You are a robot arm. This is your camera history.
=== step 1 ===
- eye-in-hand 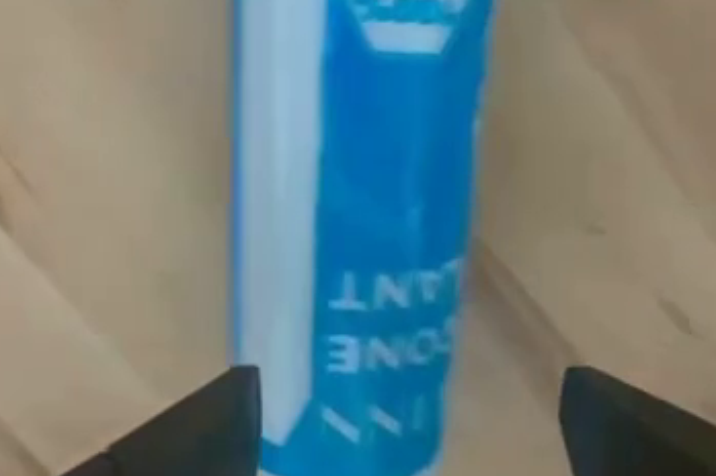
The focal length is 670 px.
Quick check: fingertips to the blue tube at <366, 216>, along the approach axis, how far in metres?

0.017 m

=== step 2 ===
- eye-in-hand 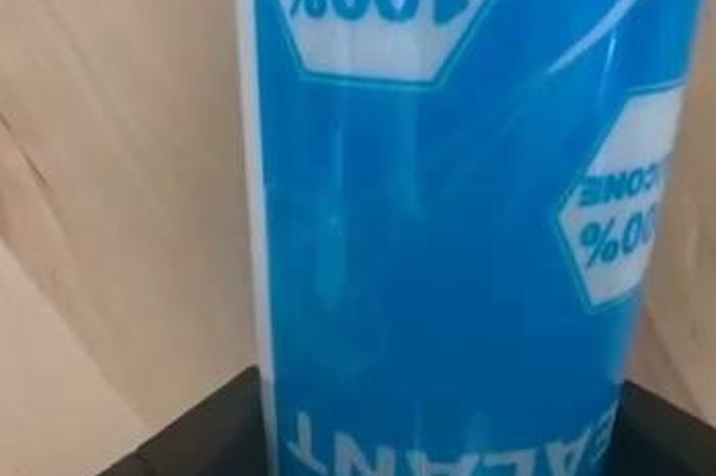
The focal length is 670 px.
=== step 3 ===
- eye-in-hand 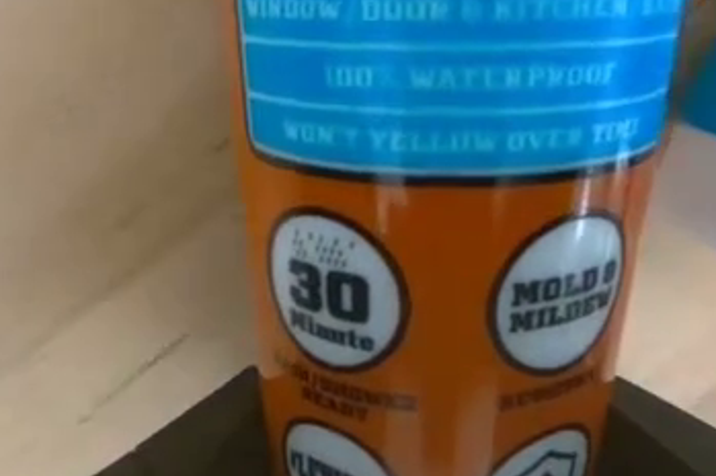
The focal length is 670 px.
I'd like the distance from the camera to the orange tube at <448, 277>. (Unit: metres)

0.065 m

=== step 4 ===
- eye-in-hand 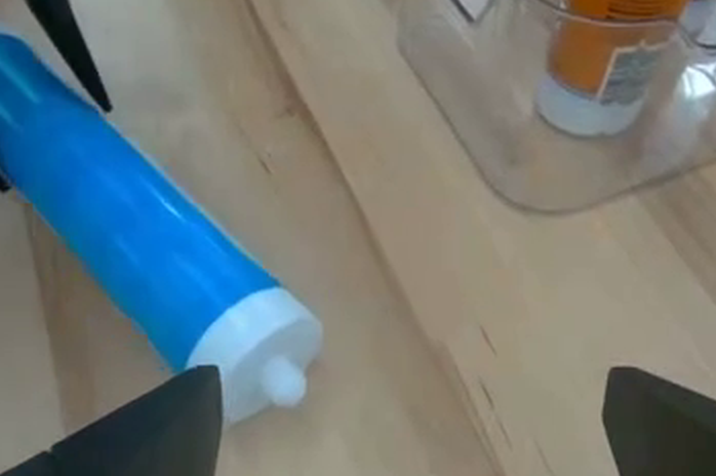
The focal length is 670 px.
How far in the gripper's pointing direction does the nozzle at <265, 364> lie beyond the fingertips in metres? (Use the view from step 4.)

0.100 m

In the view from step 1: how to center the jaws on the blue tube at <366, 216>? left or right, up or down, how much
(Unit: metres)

0.009 m to the left; 0.025 m up

